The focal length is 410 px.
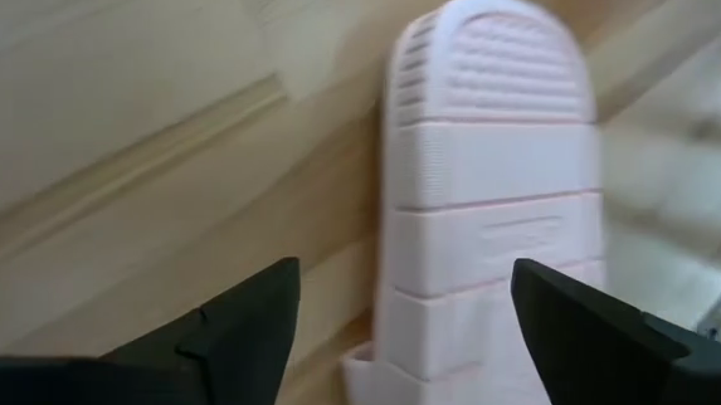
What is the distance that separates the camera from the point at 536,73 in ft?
0.451

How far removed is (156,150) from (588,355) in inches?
4.75

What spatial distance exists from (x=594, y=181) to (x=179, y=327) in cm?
15.3

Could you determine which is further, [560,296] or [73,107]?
[73,107]

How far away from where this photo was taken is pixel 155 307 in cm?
13.5

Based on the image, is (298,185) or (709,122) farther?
(709,122)

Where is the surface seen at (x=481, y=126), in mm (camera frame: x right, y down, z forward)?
(38, -24, 127)

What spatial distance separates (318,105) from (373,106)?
2.2 cm

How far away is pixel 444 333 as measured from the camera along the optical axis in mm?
126

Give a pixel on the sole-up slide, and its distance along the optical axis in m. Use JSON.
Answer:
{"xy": [495, 205], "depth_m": 0.131}

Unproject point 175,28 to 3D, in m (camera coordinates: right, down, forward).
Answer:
(-0.051, -0.048, 0.114)

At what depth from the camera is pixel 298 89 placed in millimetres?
136

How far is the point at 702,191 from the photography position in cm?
32.5

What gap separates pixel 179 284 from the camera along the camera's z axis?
137mm

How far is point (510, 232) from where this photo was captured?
13.5 cm

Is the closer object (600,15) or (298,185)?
(298,185)

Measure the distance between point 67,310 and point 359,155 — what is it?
0.105 metres

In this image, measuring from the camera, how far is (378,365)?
140 mm
